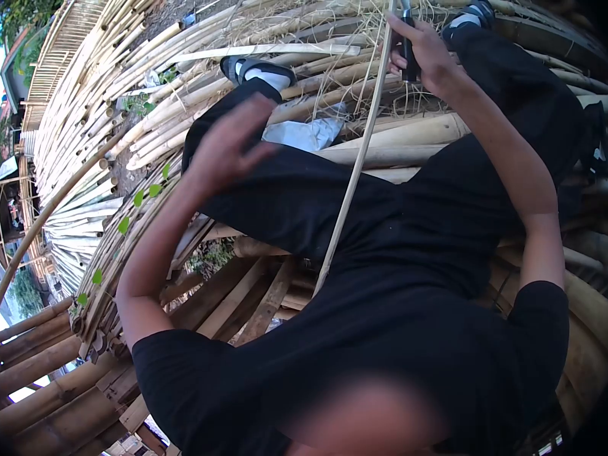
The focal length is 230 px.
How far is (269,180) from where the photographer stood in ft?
1.32

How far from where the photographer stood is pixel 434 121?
435 millimetres

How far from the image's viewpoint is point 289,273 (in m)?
0.69

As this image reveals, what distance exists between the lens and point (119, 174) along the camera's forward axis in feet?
4.78

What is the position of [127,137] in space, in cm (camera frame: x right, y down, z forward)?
(-113.5, -57.9, 110.6)

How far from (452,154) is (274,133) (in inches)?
19.61

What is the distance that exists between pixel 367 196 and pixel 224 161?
0.785 feet

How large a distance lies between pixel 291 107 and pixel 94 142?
202.1 centimetres

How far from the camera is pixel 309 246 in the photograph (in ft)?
1.44

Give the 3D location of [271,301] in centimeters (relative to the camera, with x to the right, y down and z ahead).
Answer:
(-8.1, 18.7, 56.9)

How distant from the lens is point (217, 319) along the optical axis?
1.729ft

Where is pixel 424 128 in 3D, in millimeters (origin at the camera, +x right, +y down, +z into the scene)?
(276, -219, 442)

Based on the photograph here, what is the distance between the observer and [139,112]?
1202 millimetres

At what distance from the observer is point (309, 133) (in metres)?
0.64

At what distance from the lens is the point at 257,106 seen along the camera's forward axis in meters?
0.32

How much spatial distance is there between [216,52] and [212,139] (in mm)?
755

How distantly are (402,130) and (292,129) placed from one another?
333 millimetres

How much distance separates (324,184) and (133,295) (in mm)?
359
